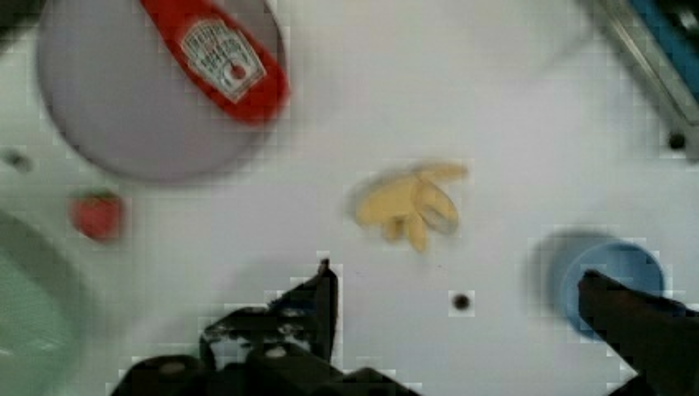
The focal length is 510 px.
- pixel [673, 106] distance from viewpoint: 52.6 centimeters.
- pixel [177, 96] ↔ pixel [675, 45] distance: 50.0 centimeters.
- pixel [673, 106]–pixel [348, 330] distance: 40.9 centimeters.
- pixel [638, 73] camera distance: 54.0 centimeters.
